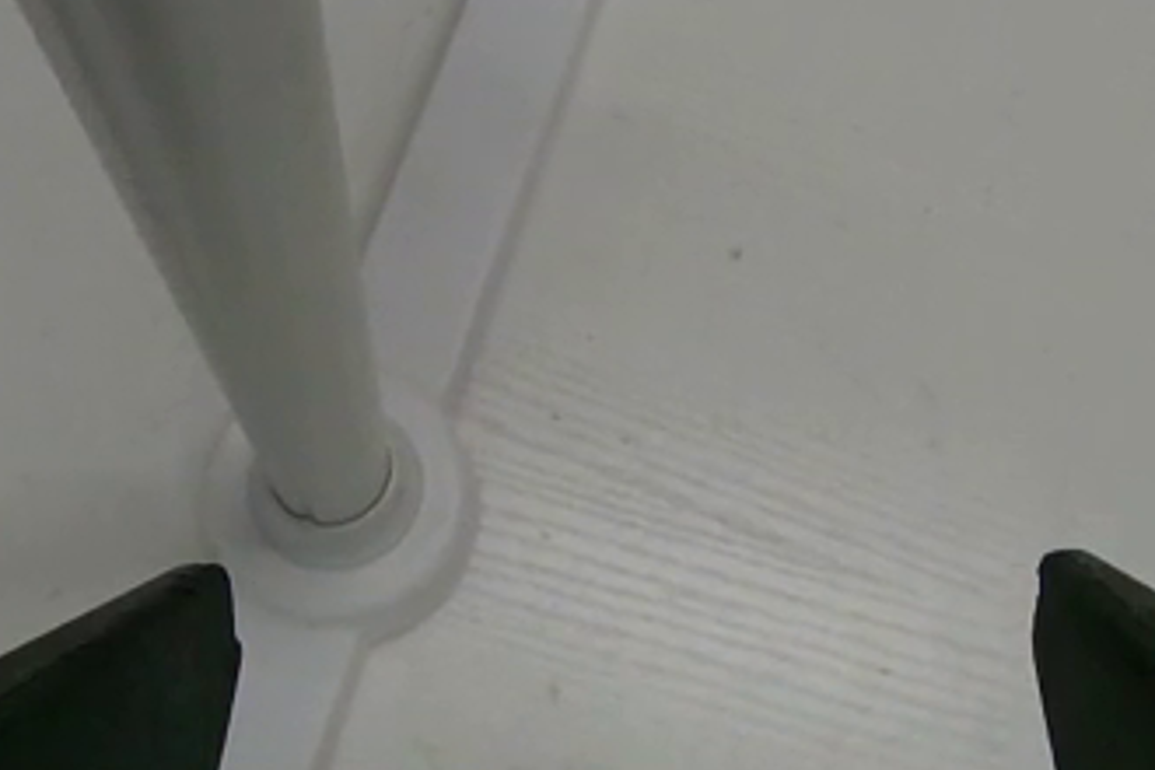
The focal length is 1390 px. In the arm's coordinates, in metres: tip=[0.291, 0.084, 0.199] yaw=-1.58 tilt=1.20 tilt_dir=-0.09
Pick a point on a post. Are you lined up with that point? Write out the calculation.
Post: pixel (152, 15)
Going straight down, the gripper lands at: (510, 736)
Gap right in the image ≈ -0.042 m
Gap up in the image ≈ 0.027 m
Image right, in the arm's axes = (cos(yaw), sin(yaw)) = (cos(-1.58), sin(-1.58)) = (-0.009, -1.000)
Image up, in the arm's axes = (-sin(yaw), cos(yaw)) = (1.000, -0.009)
Move = gap right * image right + gap up * image up = -0.042 * (-0.009, -1.000) + 0.027 * (1.000, -0.009) = (0.027, 0.042) m
Target = tip + move = (0.291, 0.084) + (0.027, 0.042) = (0.318, 0.126) m
Distance to move = sqrt(0.027^2 + 0.042^2) = 0.050 m
Lined up (within 0.02 m)? 0.050 >= 0.02, so no
